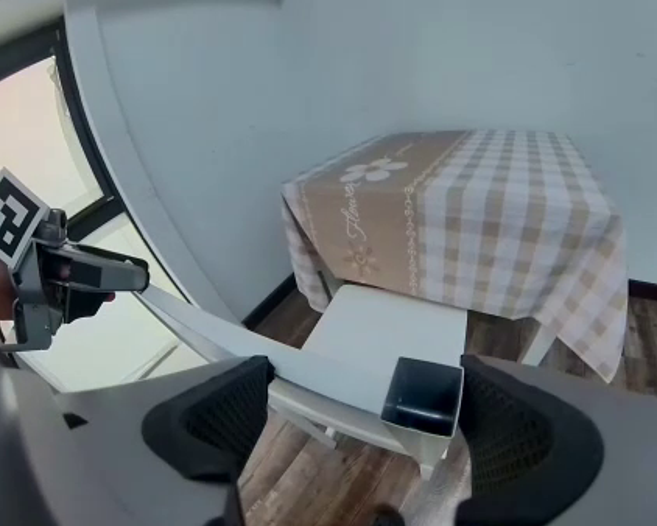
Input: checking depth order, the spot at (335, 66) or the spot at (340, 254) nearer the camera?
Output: The spot at (340, 254)
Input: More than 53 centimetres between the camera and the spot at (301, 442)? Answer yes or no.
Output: Yes
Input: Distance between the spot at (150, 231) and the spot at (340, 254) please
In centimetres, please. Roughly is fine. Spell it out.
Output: Seventy-one centimetres
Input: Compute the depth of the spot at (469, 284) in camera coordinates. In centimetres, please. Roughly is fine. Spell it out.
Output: Forty-five centimetres
